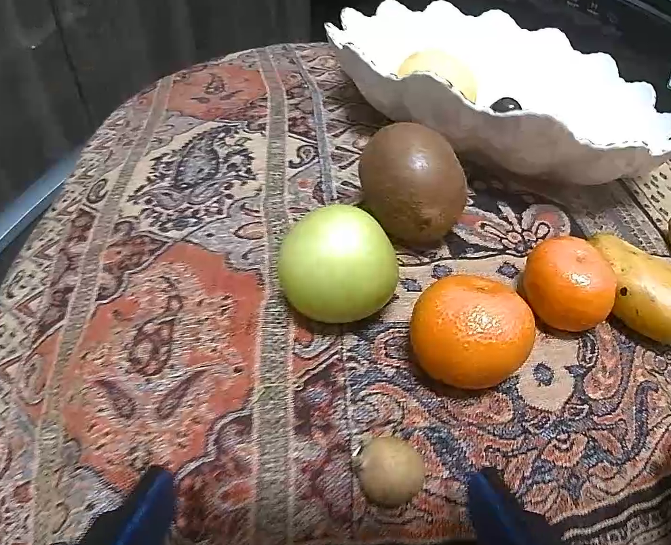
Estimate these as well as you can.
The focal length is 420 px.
The point at (392, 350) — depth in inches?

Around 6.7 in.

Between the point at (558, 307) and the small tan longan near (390, 471), which is at greater depth?

The point at (558, 307).

For this image, is the point at (99, 148) less than 5 in away from the camera? Reply YES or NO.

NO.

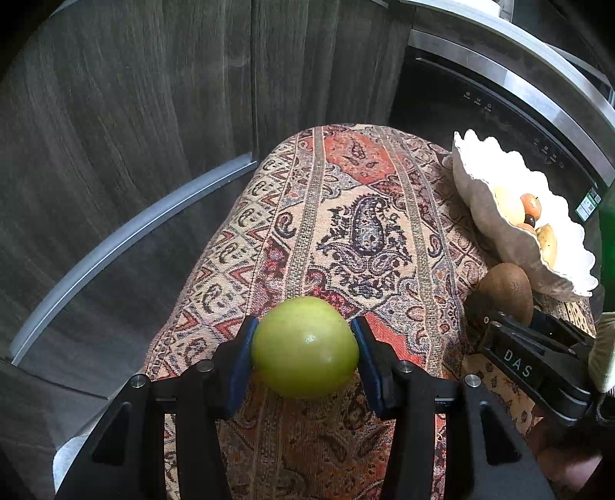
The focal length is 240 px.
The kiwi near (507, 290) — depth in inches?

Around 5.0 in.

Between the paisley cloth near (346, 215) and the black appliance near (481, 115), which is at greater depth?

The black appliance.

For this image, is the bowl near (477, 192) less than 3.1 in away from the camera? Reply YES or NO.

NO.

